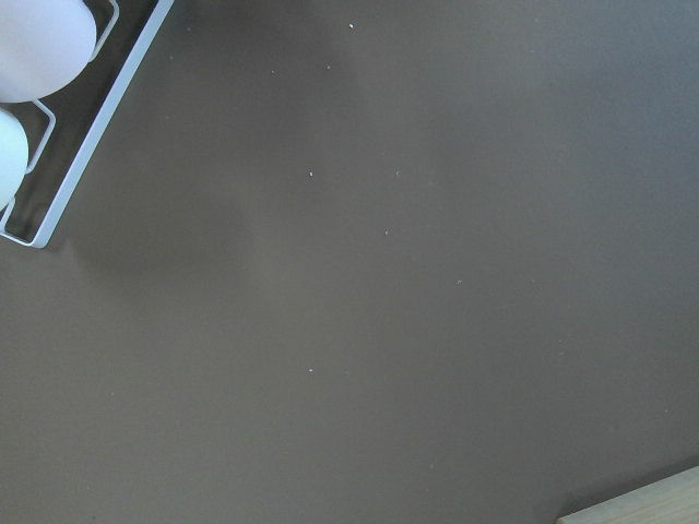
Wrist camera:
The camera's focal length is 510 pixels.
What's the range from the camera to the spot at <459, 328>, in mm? 344 millimeters
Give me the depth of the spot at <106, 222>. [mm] 343 millimeters
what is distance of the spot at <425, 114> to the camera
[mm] 355 millimeters
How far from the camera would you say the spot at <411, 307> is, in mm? 344 millimeters
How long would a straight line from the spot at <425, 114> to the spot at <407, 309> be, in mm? 137 millimeters
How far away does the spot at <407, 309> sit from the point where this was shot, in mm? 344 millimeters
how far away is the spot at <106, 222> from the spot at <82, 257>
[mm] 28 millimeters
